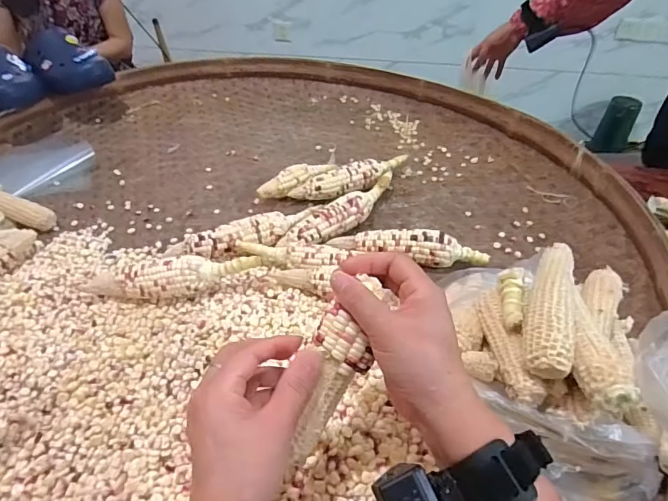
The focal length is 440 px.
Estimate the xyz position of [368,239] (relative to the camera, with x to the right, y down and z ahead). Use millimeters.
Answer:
(49, -16, 625)

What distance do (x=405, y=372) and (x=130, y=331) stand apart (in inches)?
15.21

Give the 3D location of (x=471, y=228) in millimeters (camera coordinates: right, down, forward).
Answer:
(222, -35, 709)

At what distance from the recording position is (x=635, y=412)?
406 mm

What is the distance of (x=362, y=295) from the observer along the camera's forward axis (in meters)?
0.30

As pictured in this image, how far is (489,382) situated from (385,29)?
2.24 metres

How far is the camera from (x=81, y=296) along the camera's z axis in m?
0.58

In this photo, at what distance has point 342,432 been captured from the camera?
417mm

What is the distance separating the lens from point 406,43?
2.26 m

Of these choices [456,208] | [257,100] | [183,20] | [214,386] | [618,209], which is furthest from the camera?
[183,20]

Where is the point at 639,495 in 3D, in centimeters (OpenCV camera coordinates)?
(25.5, 20.4, 36.5)

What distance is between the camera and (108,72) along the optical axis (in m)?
0.96

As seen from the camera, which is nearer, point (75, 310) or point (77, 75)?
point (75, 310)

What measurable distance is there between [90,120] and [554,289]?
1029mm

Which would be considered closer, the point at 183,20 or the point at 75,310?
the point at 75,310

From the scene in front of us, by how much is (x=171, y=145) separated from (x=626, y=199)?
85.2 cm

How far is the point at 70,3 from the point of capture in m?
1.31

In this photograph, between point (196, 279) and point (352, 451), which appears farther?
point (196, 279)

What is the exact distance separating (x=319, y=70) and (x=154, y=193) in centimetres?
54.2

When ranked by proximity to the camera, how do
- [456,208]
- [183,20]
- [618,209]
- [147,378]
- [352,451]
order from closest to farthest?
[352,451], [147,378], [618,209], [456,208], [183,20]

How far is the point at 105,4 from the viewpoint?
4.399 ft

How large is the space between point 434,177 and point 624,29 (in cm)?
204.3

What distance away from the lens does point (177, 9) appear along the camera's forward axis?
233.5 centimetres
